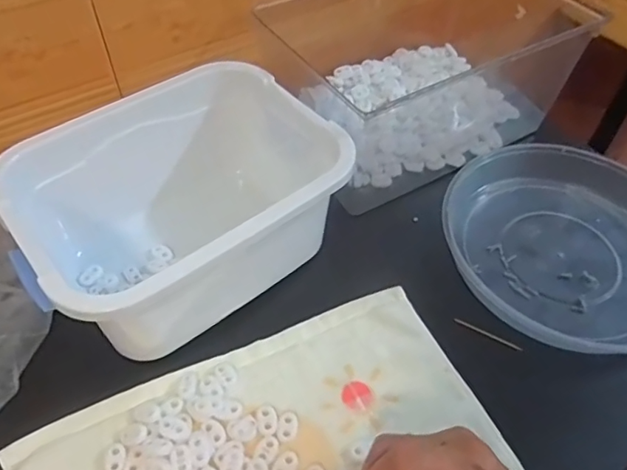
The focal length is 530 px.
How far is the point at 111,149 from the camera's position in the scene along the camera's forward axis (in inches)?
19.46

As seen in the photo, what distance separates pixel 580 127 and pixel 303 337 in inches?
52.34

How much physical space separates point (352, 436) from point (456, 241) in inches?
8.18

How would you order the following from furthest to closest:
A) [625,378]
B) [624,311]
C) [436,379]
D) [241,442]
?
1. [625,378]
2. [624,311]
3. [436,379]
4. [241,442]

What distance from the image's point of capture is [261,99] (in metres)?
0.491

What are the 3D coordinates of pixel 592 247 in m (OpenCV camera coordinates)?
(0.276, 0.012, 0.525)

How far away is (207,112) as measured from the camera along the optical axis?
52.3 cm

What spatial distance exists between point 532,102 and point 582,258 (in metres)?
0.227

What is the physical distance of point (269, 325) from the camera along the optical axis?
539 mm

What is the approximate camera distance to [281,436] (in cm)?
38.9

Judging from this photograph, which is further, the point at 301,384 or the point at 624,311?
the point at 624,311

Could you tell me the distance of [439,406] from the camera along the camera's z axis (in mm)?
408

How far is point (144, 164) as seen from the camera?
520mm

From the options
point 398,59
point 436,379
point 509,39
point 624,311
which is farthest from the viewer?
point 509,39

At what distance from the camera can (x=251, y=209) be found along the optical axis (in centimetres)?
56.5

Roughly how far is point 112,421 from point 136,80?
32.4cm

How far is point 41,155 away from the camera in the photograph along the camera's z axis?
44.4cm

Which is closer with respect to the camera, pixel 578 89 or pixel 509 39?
pixel 509 39

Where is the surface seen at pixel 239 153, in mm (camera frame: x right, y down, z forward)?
(-76, -84, 540)

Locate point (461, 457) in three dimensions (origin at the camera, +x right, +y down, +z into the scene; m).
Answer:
(0.082, 0.123, 0.293)

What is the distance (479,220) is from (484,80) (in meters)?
0.235

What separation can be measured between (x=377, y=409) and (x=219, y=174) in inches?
11.24

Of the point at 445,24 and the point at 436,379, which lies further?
the point at 445,24
